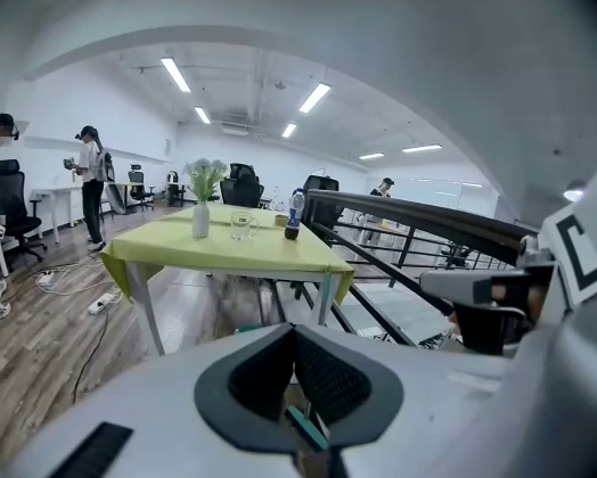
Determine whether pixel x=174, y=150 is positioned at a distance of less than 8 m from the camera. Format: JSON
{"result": true}
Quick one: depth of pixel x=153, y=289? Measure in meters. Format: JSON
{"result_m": 1.188}
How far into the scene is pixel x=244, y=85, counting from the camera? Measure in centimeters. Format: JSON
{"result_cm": 322.6}
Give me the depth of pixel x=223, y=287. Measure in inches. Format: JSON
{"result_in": 60.0}
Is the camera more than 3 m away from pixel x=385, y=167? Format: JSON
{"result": true}
